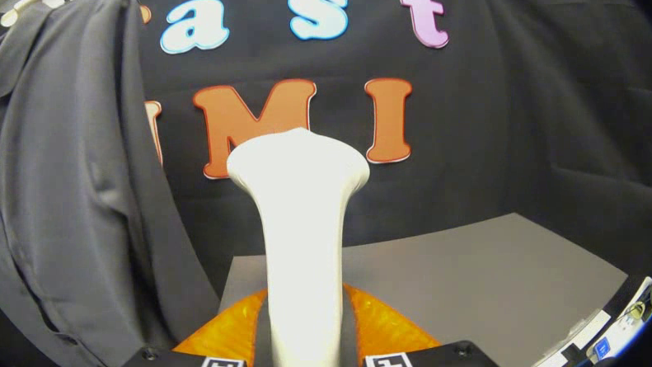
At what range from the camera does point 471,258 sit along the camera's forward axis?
381 mm

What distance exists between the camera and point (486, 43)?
866 millimetres

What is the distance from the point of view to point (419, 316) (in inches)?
10.75

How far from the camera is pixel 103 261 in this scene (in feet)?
0.483

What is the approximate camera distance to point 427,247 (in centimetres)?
43.4

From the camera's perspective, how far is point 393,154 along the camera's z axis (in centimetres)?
96.1

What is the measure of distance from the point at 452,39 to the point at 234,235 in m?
1.221

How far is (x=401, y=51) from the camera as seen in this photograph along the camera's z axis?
2.756ft

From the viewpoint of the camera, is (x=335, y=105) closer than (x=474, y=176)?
Yes

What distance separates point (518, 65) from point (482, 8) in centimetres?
34.3

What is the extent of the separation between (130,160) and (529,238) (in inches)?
24.19

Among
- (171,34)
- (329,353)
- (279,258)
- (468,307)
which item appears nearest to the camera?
(329,353)

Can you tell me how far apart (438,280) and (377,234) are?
0.731 meters

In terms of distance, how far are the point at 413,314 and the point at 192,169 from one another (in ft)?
2.665

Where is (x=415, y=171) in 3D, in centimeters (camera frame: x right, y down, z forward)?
(34.5, -5.3, 99.6)

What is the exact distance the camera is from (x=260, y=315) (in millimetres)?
107

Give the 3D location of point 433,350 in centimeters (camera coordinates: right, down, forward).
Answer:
(3.8, 6.5, 7.0)

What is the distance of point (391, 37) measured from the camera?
2.686ft

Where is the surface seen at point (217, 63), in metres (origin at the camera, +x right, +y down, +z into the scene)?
(-0.346, -0.445, 0.744)

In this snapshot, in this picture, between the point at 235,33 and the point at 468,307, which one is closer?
the point at 468,307

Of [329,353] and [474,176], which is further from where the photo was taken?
[474,176]

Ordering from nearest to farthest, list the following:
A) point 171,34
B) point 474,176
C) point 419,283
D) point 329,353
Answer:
point 329,353, point 419,283, point 171,34, point 474,176

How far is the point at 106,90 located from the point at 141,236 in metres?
0.141
